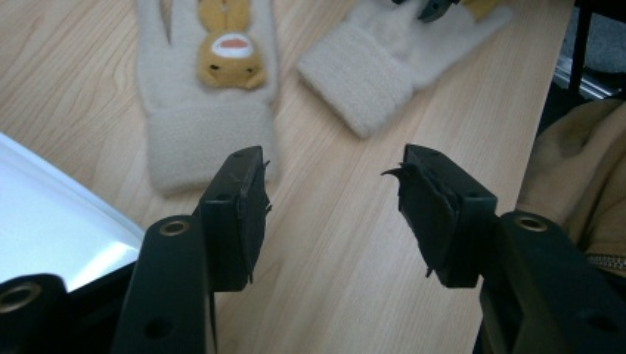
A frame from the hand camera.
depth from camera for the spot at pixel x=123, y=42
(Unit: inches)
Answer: About 8.8 in.
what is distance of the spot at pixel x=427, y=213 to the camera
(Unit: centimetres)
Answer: Around 8.9 cm.
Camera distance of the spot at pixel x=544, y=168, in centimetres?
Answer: The camera is 24.1 cm from the spot at pixel x=544, y=168.
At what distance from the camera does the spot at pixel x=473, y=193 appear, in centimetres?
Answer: 7.6 cm or so.
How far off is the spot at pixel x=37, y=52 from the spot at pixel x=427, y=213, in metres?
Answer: Roughly 0.269 m.
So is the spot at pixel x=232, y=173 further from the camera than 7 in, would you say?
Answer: No.
